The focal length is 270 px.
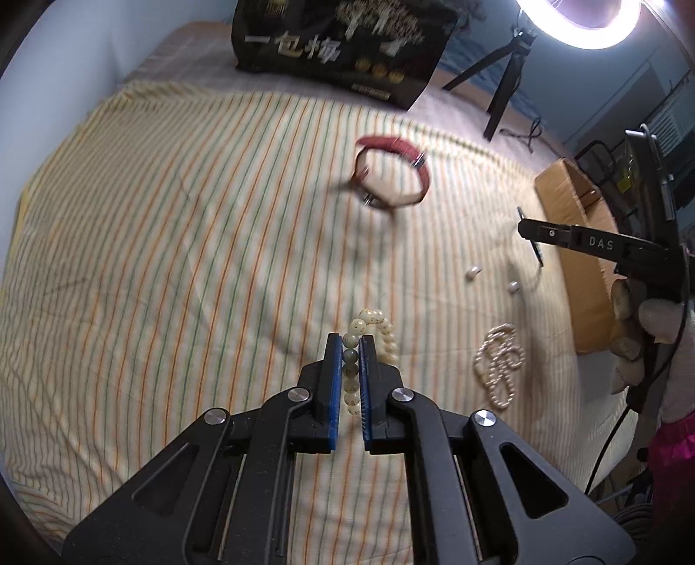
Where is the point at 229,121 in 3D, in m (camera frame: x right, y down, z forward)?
(-0.107, -0.139, 0.197)

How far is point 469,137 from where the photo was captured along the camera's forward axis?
30.9cm

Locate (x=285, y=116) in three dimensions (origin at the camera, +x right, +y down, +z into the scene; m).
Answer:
(-0.059, -0.148, 0.216)

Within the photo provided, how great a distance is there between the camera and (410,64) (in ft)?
0.742

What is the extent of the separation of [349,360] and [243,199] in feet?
0.432

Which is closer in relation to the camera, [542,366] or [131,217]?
[131,217]

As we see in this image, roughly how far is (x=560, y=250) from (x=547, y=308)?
0.099m

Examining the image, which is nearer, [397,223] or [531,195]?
[397,223]

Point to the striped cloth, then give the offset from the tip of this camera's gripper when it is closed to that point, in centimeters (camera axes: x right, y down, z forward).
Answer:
(173, 217), offset (-12.0, -7.4, 2.4)

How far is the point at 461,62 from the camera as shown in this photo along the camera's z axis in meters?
0.566

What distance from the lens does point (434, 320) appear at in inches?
7.27

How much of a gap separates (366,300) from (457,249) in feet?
0.326

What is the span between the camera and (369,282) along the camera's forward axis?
181mm

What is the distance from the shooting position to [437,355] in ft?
0.576

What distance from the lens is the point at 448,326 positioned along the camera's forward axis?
0.186m

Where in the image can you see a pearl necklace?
[499, 365]

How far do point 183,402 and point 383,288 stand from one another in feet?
0.490

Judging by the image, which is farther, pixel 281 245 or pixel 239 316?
pixel 281 245

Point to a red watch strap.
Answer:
(391, 174)

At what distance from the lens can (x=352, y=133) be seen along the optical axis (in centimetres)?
23.2

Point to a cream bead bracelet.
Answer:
[382, 330]
